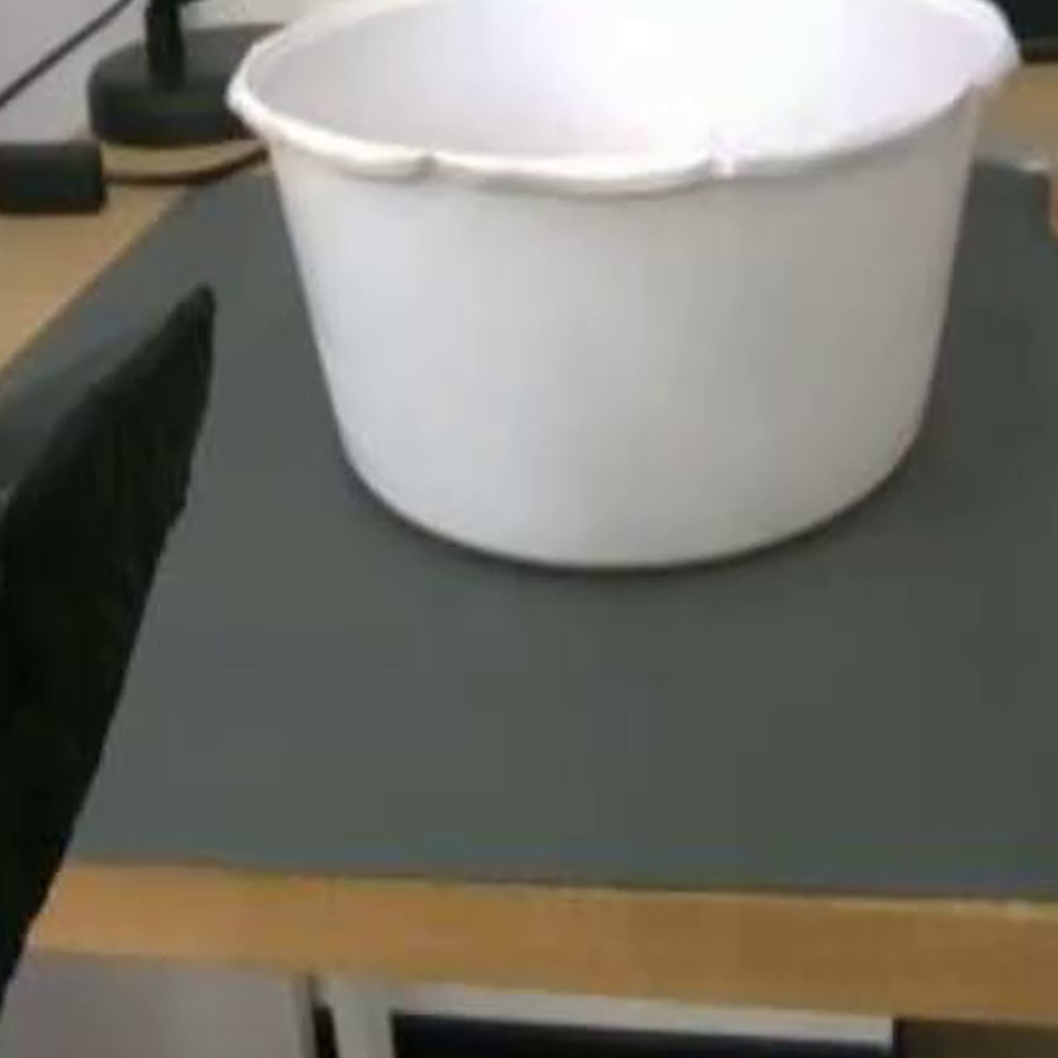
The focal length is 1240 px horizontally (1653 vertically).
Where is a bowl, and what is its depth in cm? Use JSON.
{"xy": [642, 235], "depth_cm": 28.6}
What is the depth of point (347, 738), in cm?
28.9
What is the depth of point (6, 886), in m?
0.090
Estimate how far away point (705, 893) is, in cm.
25.2
